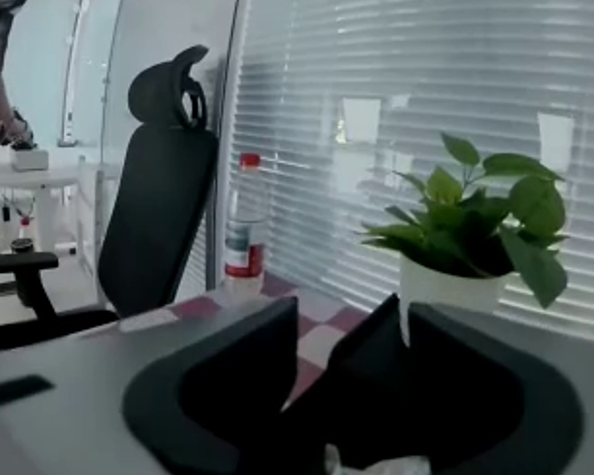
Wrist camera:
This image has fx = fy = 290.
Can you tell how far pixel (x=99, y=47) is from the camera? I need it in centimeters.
141.2

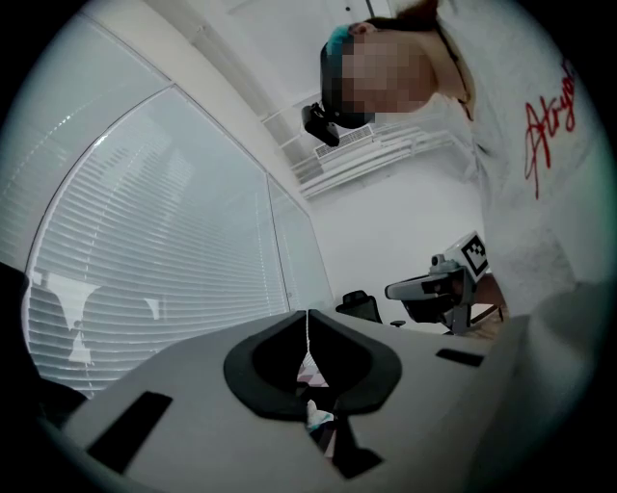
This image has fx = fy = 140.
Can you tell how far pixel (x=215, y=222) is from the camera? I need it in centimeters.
61.4

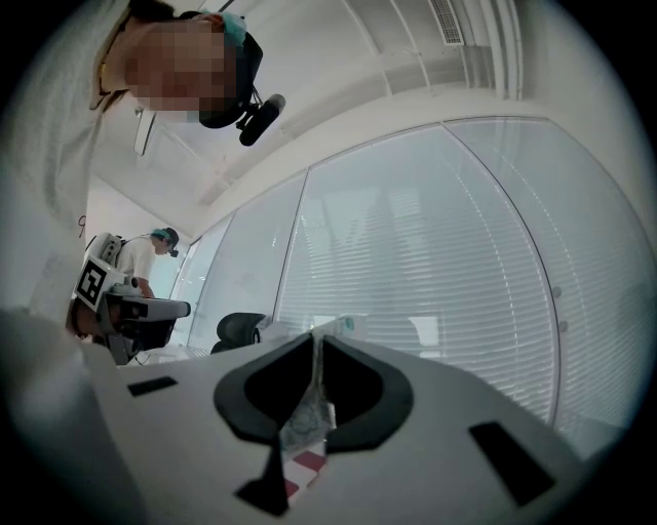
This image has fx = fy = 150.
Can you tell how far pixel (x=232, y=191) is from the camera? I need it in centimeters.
235.0

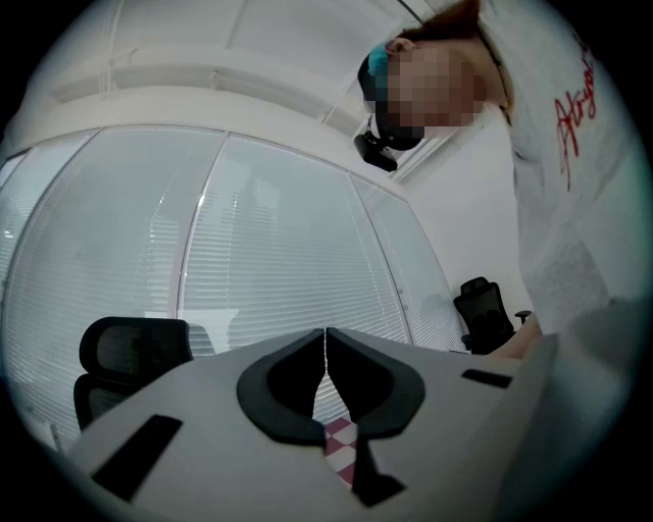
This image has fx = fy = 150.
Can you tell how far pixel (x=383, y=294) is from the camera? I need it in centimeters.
88.9

